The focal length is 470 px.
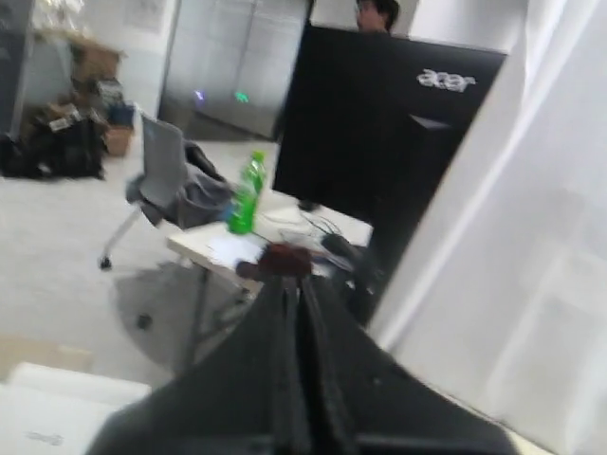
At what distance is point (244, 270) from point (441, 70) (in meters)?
0.555

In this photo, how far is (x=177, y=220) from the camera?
200.5cm

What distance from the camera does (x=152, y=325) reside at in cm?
205.1

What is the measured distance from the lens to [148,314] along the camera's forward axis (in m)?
2.128

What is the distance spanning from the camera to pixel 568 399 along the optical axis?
0.646 meters

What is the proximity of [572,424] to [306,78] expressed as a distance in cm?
75.7

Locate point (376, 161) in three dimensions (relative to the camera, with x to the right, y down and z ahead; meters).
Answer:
(0.154, -0.093, 0.966)

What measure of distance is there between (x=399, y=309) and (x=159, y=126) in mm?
1596

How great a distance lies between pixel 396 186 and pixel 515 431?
42.6 centimetres

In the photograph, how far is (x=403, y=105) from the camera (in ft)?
3.034

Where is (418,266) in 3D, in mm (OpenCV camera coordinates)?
(178, 92, 710)

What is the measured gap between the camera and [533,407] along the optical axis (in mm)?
673

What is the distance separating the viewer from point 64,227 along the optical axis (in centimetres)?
280.0

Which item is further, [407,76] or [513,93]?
[407,76]

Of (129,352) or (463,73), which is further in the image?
(129,352)

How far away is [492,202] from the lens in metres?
0.653

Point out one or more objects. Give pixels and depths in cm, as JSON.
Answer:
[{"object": "monitor", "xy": [379, 124], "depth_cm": 95.0}]
